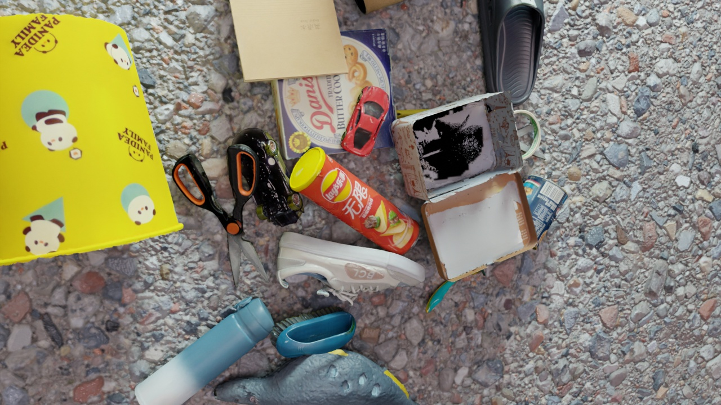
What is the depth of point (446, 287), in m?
0.881
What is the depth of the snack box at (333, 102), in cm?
78.7
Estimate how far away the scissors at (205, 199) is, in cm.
77.1
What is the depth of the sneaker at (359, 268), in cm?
80.6
